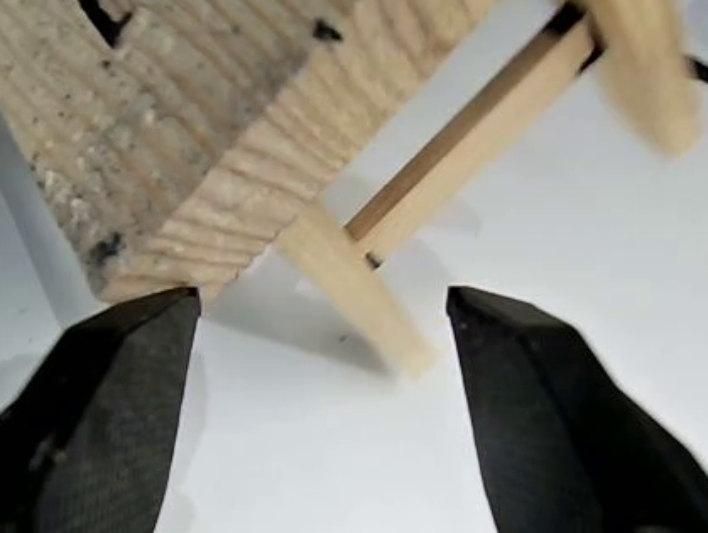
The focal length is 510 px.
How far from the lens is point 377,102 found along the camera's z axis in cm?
9.3

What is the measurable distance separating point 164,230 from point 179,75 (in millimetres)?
30

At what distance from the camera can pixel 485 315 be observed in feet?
0.283

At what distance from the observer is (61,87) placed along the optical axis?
0.389ft

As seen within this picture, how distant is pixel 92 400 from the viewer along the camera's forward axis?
0.062 metres

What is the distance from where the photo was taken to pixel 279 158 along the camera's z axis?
0.094 m

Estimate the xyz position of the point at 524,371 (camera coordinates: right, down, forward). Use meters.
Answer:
(0.023, 0.014, 0.071)

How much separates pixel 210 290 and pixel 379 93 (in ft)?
0.184

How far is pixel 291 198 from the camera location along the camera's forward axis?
0.103 meters

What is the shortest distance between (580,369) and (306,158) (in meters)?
0.059

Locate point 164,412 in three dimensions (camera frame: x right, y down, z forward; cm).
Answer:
(-3.2, 2.4, 8.6)

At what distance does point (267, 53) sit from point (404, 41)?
0.075 feet

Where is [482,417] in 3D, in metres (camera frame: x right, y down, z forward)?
(0.022, 0.026, 0.089)

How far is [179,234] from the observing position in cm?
9.8

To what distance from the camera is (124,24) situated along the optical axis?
10.7cm

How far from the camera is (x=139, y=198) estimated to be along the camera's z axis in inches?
3.89

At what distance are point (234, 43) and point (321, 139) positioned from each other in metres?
0.022
